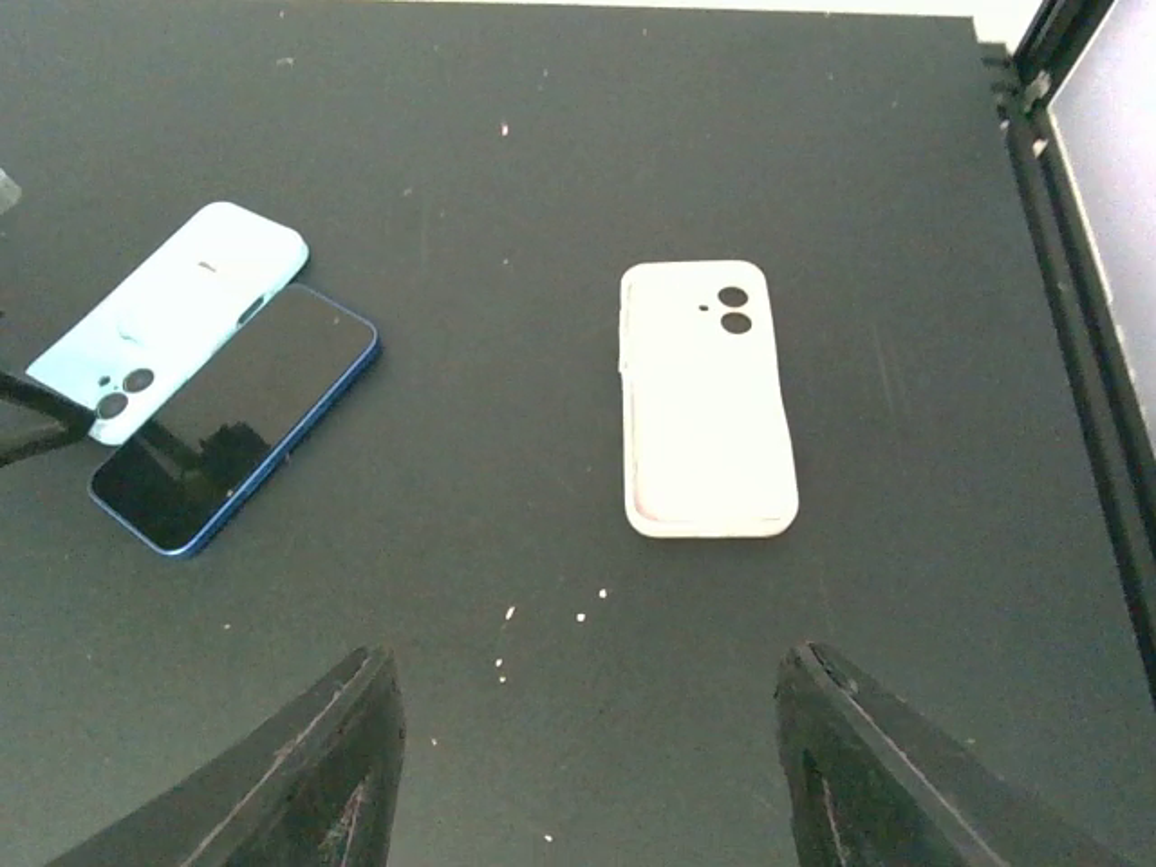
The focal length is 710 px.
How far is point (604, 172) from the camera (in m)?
0.42
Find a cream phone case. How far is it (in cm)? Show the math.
Location: (710, 403)
Endpoints: (623, 404), (780, 396)
Size in the image = √((780 − 623)² + (404 − 396)²) = 157 px
Actual size ≈ 7.5 cm
Distance from the camera = focal length × actual size ÷ size in the image = 710 × 7.5 ÷ 157 = 33.9 cm
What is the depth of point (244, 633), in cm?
30.2
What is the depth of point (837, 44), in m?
0.47
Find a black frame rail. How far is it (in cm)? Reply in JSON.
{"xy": [1066, 235], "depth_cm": 42.9}
